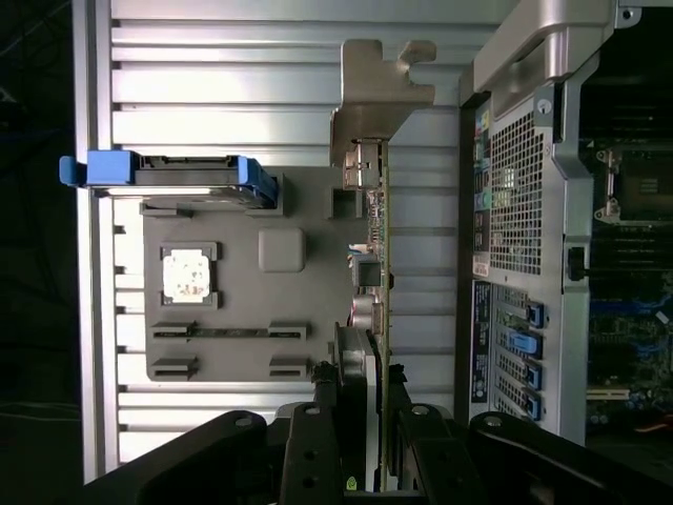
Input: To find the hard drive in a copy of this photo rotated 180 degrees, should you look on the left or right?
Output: Right
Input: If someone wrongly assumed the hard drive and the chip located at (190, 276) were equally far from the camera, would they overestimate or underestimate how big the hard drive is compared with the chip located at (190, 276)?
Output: Overestimate
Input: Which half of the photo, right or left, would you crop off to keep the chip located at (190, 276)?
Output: Right
